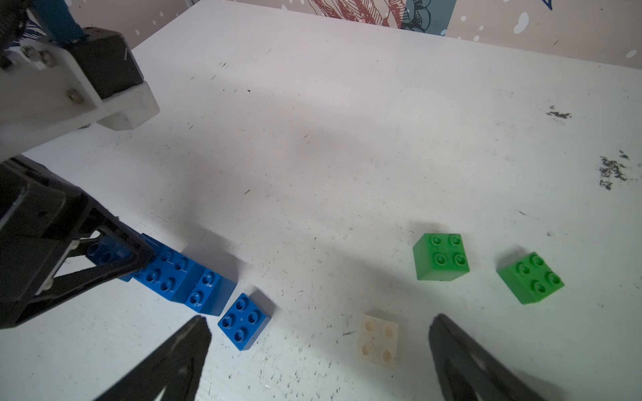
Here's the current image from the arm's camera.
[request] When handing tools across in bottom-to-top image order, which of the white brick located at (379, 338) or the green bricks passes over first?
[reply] The white brick.
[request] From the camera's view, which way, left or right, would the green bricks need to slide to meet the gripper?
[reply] Left.
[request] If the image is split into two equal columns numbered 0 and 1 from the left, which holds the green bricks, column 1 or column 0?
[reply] Column 1.
